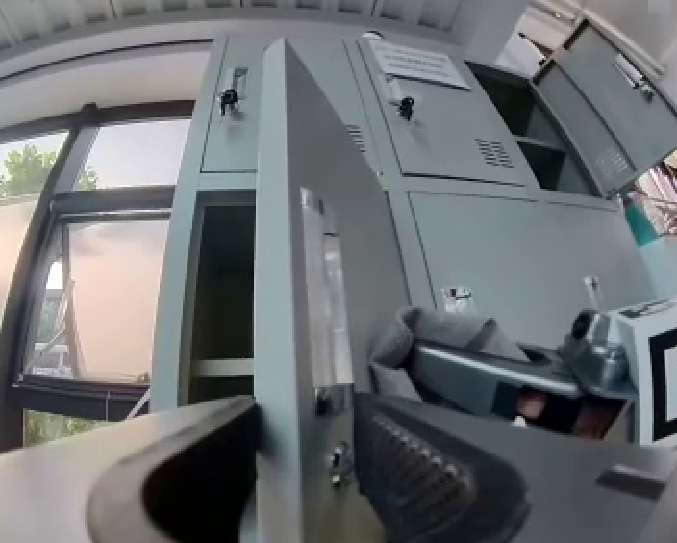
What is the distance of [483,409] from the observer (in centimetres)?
14.9

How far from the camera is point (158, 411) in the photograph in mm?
242

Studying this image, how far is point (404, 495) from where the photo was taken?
2.88 inches

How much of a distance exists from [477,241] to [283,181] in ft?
1.172

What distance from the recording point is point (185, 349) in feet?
0.917

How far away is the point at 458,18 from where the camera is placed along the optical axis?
4.638ft

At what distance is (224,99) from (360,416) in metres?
0.471

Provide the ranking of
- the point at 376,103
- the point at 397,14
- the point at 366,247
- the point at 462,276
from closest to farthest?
the point at 366,247
the point at 462,276
the point at 376,103
the point at 397,14

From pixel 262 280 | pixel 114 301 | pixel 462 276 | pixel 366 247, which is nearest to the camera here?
pixel 262 280

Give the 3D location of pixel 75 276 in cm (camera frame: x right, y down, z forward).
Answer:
(-121.6, 3.5, 103.8)

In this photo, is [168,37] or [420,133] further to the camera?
[168,37]

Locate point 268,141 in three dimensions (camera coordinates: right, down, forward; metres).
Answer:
(-0.034, -0.064, 0.131)

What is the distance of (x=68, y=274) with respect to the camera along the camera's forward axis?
3.365ft

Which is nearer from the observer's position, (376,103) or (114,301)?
(376,103)

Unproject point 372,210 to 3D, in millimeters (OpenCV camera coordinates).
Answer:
(29, -51, 243)

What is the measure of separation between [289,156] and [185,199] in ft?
0.901

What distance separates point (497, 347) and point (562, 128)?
2.623 ft

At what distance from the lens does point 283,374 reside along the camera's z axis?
0.103 metres

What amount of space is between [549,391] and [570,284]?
1.273 feet

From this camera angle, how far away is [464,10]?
134.8 centimetres

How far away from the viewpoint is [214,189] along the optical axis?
35.0cm

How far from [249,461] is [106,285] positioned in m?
1.410

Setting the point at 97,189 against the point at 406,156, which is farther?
the point at 97,189
